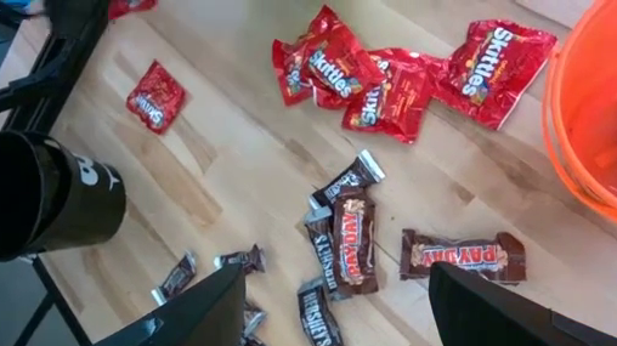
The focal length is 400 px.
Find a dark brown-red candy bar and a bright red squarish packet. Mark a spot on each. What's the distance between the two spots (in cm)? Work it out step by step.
Dark brown-red candy bar: at (488, 256), depth: about 29.9 cm
Bright red squarish packet: at (488, 73), depth: about 31.4 cm
Difference in the image plane: about 14.6 cm
Depth difference = 31.4 - 29.9 = 1.5 cm
Total distance = sqrt(difference in the image plane^2 + depth difference^2) = sqrt(14.6^2 + 1.5^2) = 14.7 cm
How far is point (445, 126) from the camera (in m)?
0.339
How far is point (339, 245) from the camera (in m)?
0.346
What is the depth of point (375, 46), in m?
0.370
